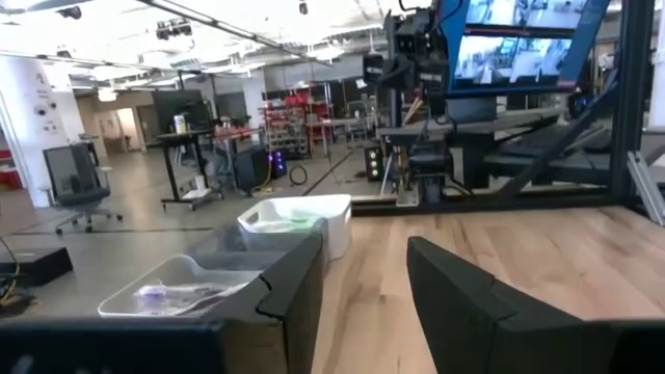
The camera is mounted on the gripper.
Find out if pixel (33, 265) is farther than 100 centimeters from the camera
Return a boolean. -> true
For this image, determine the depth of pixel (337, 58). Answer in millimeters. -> 4497 millimeters
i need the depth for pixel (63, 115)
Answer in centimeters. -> 396.8 centimeters
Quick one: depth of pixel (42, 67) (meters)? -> 3.790 meters
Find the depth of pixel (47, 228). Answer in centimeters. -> 317.5 centimeters
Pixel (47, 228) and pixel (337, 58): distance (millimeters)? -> 3734 millimeters
